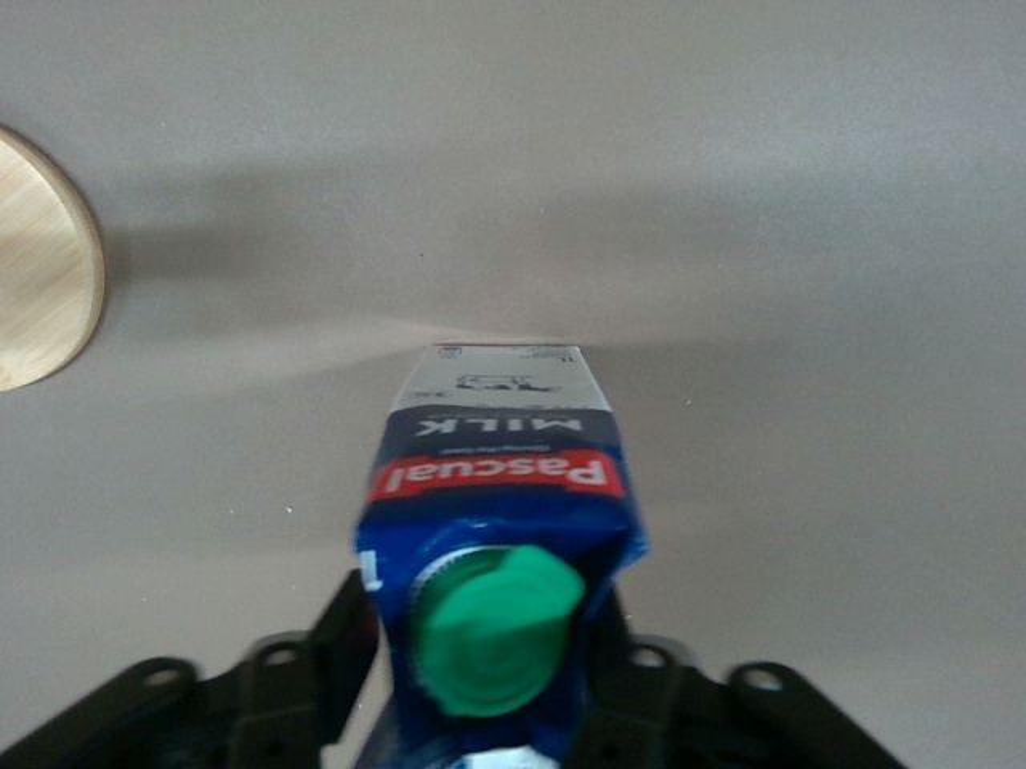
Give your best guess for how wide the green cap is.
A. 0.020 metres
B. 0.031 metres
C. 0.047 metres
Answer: B
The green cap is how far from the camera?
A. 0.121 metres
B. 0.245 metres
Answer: A
